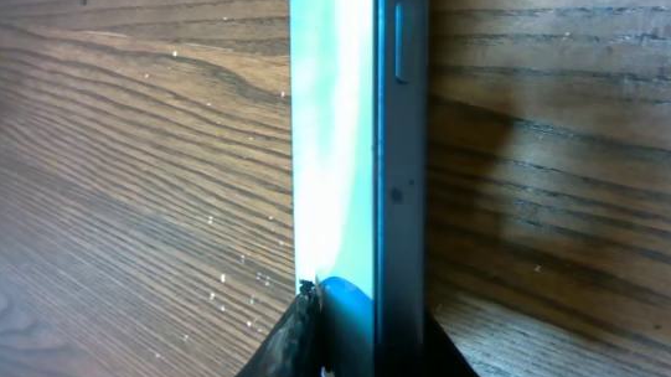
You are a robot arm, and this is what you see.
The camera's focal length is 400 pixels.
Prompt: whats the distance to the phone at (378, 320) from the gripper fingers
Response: Close to 0.026 m.

